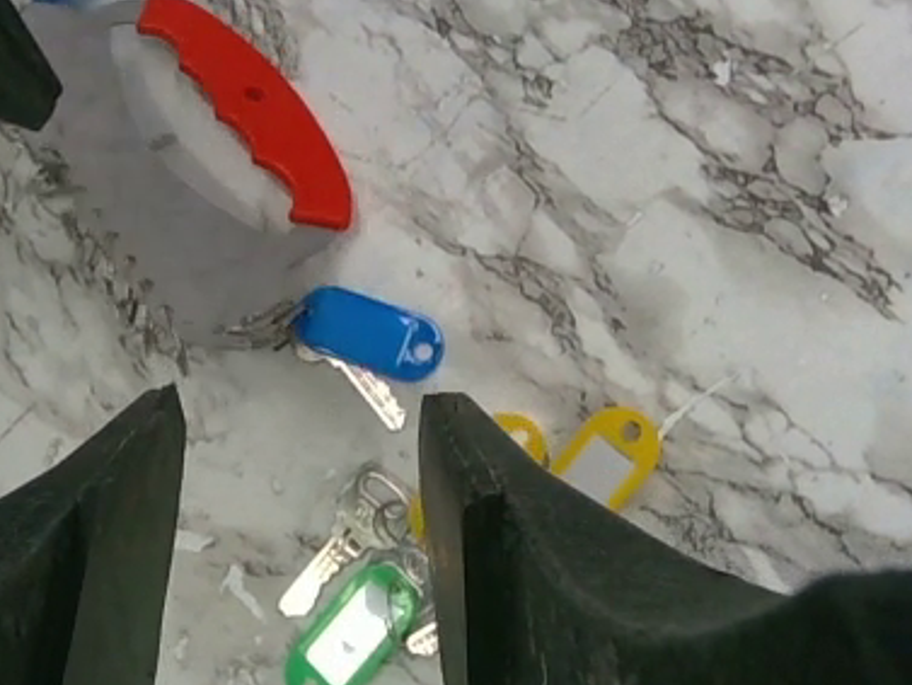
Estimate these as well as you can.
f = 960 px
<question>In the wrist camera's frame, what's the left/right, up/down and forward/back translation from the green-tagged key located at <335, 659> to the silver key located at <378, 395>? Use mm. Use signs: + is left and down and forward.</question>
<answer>-13, -75, 23</answer>
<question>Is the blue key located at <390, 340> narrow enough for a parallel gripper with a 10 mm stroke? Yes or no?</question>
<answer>No</answer>
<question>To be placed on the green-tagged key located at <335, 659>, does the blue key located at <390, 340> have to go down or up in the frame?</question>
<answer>down</answer>
